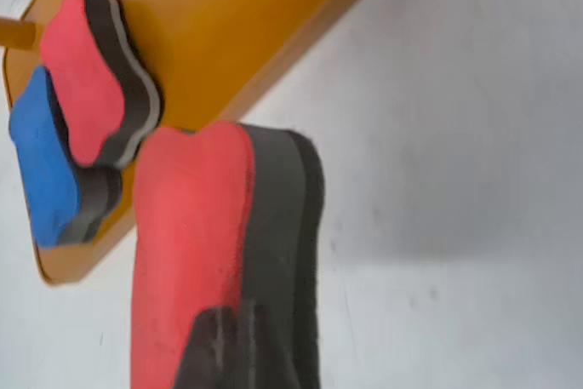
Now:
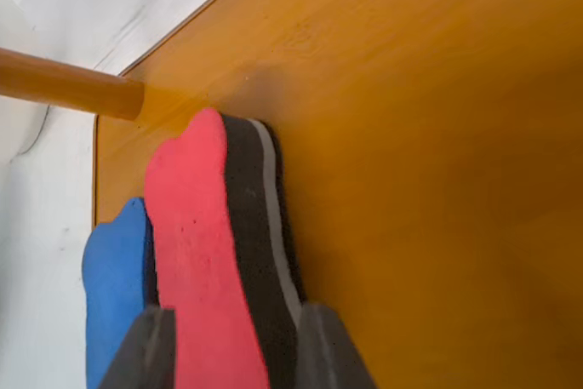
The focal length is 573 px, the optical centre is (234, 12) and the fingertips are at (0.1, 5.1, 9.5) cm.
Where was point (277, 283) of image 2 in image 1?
[126, 59]
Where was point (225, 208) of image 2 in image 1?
[89, 34]
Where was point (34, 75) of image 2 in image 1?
out of view
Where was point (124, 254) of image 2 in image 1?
[35, 102]
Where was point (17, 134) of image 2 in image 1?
out of view
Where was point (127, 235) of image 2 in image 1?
[35, 91]
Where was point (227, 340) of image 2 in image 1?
[99, 93]
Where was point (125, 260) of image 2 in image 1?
[36, 105]
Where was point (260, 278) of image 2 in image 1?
[115, 57]
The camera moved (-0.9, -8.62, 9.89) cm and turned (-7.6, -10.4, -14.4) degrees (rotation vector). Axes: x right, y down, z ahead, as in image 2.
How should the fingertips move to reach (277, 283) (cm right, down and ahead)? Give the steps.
In image 1: (126, 59)
Lens distortion: small
With the camera's turn undone = (126, 59) rotated by (7.6, 10.4, 14.4) degrees = (232, -32)
Disparity in y = -32 − 283 = -315 px
Pixels from centre = -32 − 12 = -44 px
Depth = (focal length × move down − pixels from centre × move ahead) ÷ disparity = (573 × (-8.62) − (-44) × 9.89) ÷ (-315) = (-4939.26 − (-435.16)) ÷ (-315) = -4504.1 ÷ (-315) = 14.3 cm
Right of the camera ≈ 1.1 cm
Down from the camera ≈ 6.3 cm
From the fingertips = (right, down, depth) − fingertips = (1.1, 6.3, 14.3) − (0.1, 5.1, 9.5) = (1.0, 1.2, 4.8) cm
Would the fingertips close on that exact spot? no
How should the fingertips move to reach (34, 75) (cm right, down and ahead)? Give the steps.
In image 1: out of view, so can't triangulate
Depth by eye ≈ 20.5 cm
Right of the camera ≈ -7.1 cm
Down from the camera ≈ 2.1 cm
From the fingertips = (right, down, depth) − fingertips = (-7.1, 2.1, 20.5) − (0.1, 5.1, 9.5) = (-7.2, -3.0, 11.0) cm
Would the fingertips close on that exact spot? no
